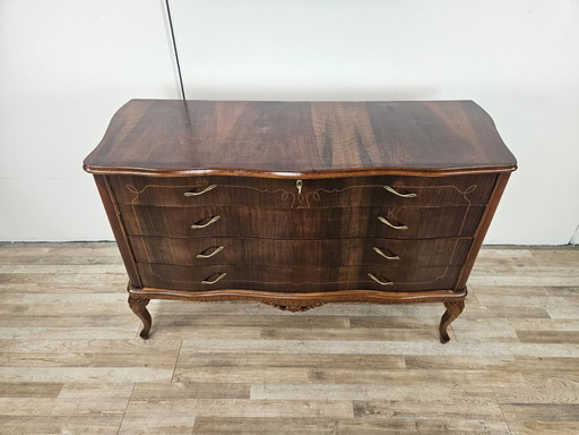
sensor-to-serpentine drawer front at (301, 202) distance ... 1.57 m
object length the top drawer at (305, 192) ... 1.21 m
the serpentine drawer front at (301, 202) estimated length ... 1.35 m
